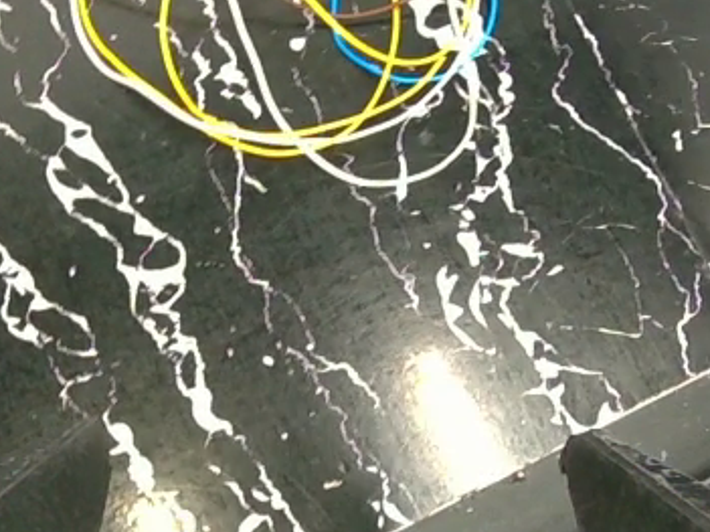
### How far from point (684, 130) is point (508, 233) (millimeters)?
88 mm

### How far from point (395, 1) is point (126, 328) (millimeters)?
175 mm

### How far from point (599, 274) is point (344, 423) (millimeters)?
120 mm

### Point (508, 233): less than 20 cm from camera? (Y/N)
N

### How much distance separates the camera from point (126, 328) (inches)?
12.2 in

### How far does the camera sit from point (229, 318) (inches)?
12.3 in

